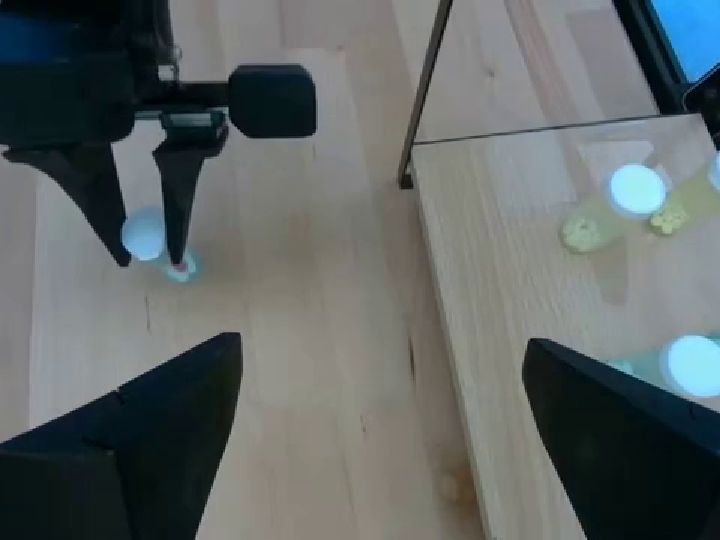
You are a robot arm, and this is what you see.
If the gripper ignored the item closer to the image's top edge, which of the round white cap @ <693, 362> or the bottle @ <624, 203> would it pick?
the round white cap

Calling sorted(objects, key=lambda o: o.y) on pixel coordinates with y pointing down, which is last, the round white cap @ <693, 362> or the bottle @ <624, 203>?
the round white cap

